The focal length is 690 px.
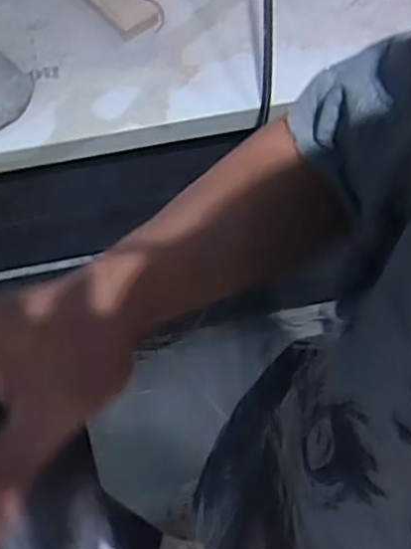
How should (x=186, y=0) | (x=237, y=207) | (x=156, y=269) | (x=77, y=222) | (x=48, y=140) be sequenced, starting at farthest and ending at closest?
(x=77, y=222) > (x=186, y=0) > (x=48, y=140) > (x=237, y=207) > (x=156, y=269)

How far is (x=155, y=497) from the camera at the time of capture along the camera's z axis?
139.1 centimetres

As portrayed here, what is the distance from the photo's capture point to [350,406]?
0.348m

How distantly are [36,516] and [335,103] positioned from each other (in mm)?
267

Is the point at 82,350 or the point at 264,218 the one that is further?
the point at 264,218

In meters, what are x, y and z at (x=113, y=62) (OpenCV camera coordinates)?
(-0.112, -0.258, 0.823)

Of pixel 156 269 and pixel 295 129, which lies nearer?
pixel 156 269

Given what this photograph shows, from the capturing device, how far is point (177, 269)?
0.367 metres

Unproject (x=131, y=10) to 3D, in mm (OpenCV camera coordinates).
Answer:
(-92, -330, 842)

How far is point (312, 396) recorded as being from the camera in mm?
417

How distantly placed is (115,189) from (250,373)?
701 mm

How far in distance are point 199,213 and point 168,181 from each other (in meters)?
0.578

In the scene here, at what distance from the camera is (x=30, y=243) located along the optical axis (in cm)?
102.4

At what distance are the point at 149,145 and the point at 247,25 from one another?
0.635 ft

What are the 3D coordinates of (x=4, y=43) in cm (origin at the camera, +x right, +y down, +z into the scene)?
(-24.4, -28.0, 81.0)

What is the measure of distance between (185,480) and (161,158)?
78.9cm

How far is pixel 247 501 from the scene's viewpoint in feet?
1.490

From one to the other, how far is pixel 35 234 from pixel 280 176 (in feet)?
2.179

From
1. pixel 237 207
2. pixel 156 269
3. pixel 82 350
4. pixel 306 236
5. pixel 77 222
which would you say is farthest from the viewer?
pixel 77 222

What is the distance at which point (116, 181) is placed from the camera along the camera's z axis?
35.25 inches

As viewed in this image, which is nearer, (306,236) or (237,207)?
(237,207)

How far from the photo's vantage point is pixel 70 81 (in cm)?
80.2

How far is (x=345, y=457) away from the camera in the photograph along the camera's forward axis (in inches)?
13.41
